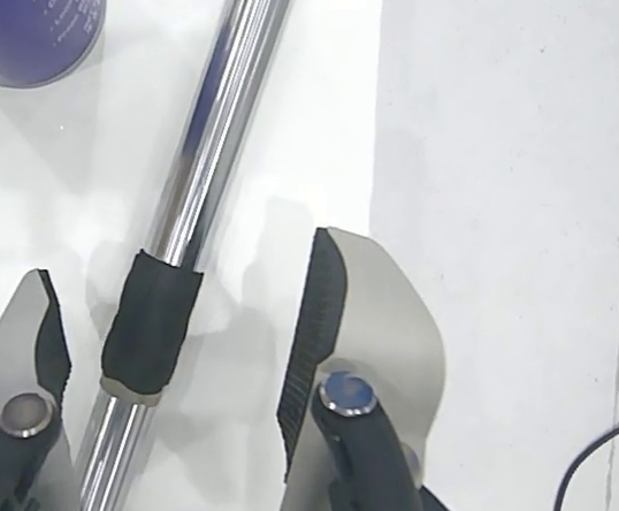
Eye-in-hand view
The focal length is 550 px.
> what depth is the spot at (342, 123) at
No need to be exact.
It's 15 cm away.
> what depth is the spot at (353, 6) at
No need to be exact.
It's 15 cm away.
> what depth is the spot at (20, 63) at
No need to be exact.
It's 11 cm away.
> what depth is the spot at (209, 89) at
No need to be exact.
It's 14 cm away.
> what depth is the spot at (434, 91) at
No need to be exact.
It's 74 cm away.
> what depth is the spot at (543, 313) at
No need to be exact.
It's 78 cm away.
